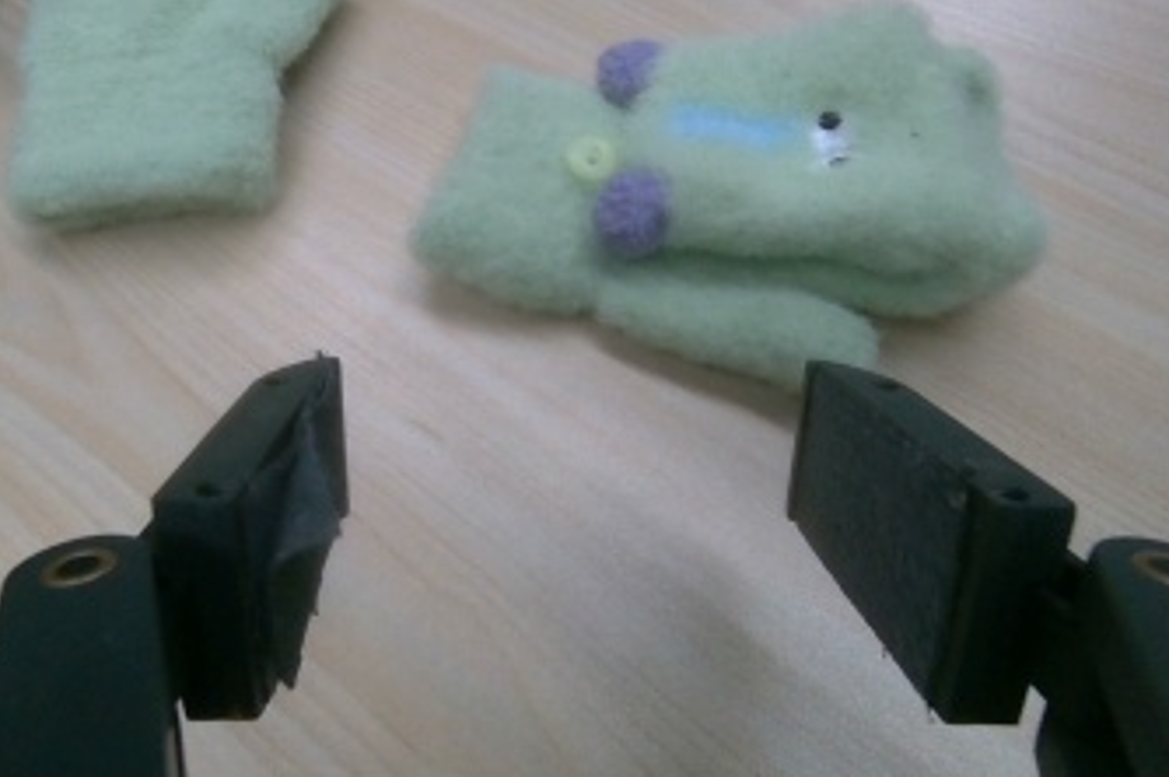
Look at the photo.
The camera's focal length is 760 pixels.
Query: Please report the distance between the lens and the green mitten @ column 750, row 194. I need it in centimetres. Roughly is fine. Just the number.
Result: 14
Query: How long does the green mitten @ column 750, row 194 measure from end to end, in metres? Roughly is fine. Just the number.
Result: 0.11
